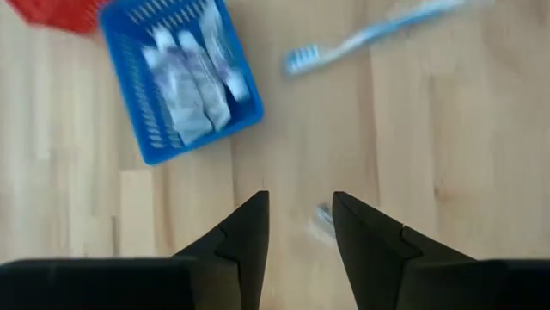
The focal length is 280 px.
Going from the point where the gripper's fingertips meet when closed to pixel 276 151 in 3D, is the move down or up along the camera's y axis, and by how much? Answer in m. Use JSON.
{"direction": "up", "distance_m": 0.025}

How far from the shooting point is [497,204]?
0.230m

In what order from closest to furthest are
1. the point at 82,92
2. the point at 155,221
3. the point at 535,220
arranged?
the point at 535,220
the point at 155,221
the point at 82,92

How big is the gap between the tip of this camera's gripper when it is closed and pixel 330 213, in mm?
156

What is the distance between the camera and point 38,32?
335mm

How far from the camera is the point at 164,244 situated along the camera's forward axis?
0.292 meters

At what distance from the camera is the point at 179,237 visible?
11.35 inches

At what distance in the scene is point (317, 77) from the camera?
0.264 meters

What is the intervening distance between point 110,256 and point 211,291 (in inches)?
12.80

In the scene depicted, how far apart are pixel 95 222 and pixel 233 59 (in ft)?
0.776

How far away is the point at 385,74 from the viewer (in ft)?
0.826

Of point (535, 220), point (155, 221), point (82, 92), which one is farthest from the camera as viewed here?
point (82, 92)

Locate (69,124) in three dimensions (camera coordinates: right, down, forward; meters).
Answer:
(-0.243, -0.039, 0.322)

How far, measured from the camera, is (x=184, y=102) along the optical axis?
25.2 centimetres

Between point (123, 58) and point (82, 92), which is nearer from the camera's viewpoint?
point (123, 58)

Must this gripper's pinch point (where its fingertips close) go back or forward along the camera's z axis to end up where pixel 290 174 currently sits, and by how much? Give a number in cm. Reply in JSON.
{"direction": "forward", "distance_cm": 15.7}

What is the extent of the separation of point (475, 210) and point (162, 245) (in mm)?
298

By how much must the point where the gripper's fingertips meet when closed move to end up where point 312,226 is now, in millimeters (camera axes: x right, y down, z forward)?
(23, 46, 151)

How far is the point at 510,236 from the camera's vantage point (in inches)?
8.95

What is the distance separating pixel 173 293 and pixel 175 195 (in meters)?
0.272

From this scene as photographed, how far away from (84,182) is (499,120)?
0.419m

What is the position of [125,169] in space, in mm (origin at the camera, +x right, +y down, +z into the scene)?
(-167, 13, 304)

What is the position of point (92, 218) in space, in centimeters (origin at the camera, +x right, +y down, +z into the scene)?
(-20.8, 6.8, 31.1)

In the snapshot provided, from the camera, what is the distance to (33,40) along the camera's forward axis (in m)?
0.337

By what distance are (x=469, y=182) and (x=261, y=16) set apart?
0.246 metres

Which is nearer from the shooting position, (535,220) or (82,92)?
(535,220)

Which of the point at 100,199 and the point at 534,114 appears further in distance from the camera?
the point at 100,199
